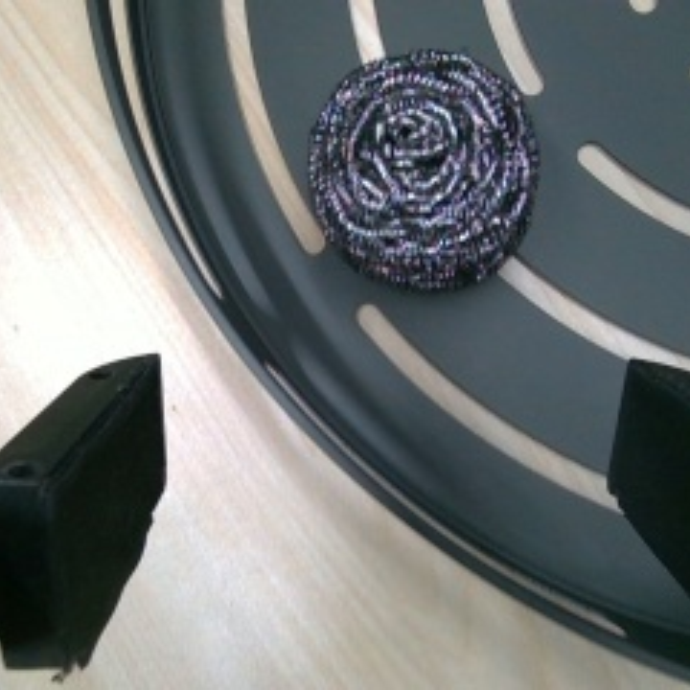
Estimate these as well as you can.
If you guide a person facing the camera toward the slotted dark corner tray at pixel column 636, row 130 by clock directions, with 12 straight ahead, is it closer to 3 o'clock or 9 o'clock?

9 o'clock.

To centre the slotted dark corner tray at pixel column 636, row 130, which direction would be counterproductive to pan, right or left?

Left.

